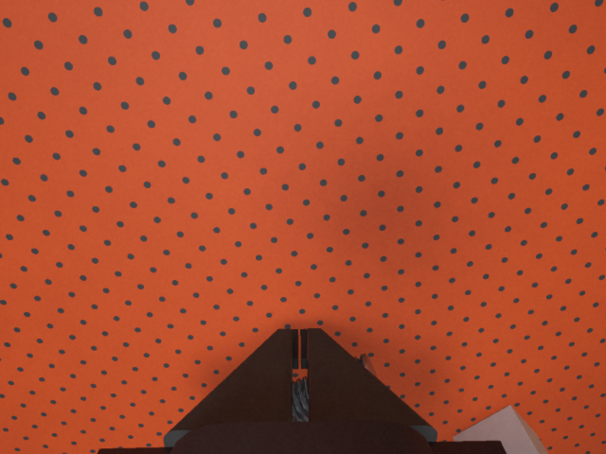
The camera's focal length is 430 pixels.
1. How far is pixel <14, 79> from where the picture was taken? Tell me briefly.
Estimated at 0.119 m.
2. How far is pixel <537, 386> away from pixel <509, 163>? Tell me briefly.
approx 0.101 m
3. What's the distance between pixel <25, 120> and pixel <14, 79>? Tell me briefly.
About 0.011 m apart.
4. How far back from the lens is pixel <553, 171>? Tell me briefly.
0.137 m.
